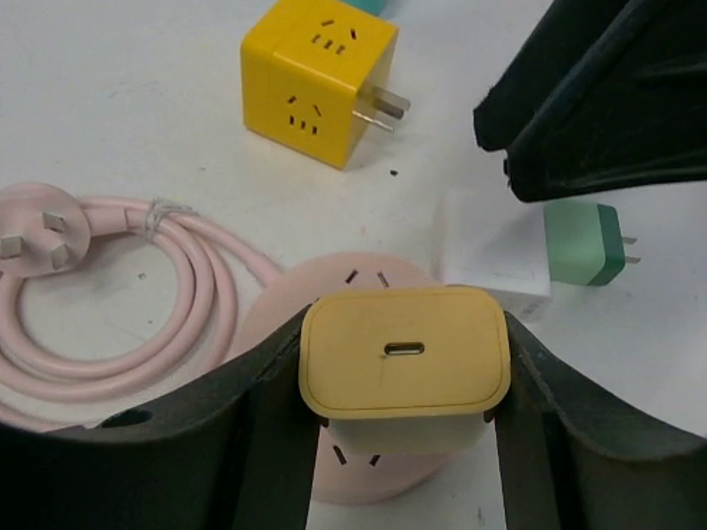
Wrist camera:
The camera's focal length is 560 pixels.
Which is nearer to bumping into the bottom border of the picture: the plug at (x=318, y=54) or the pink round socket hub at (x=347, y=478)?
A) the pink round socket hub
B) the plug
A
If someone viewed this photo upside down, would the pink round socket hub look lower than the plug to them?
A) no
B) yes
A
